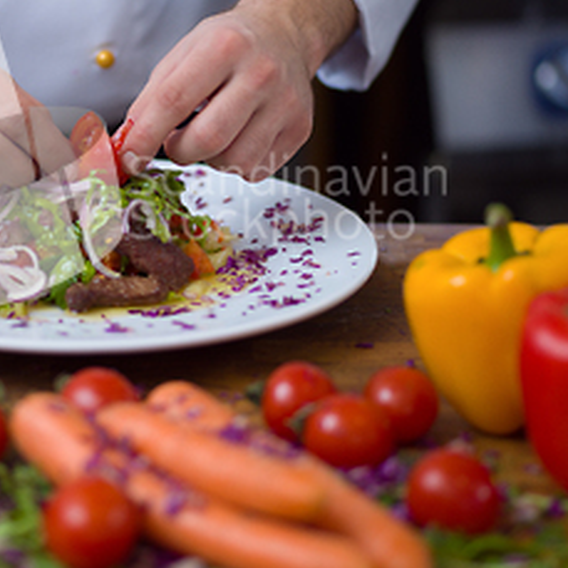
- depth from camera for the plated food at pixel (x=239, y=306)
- 83.0 cm
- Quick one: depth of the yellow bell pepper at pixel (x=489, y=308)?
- 69.1 cm
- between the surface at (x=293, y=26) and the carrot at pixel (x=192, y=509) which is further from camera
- the surface at (x=293, y=26)
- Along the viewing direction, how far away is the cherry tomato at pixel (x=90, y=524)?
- 58.8 cm
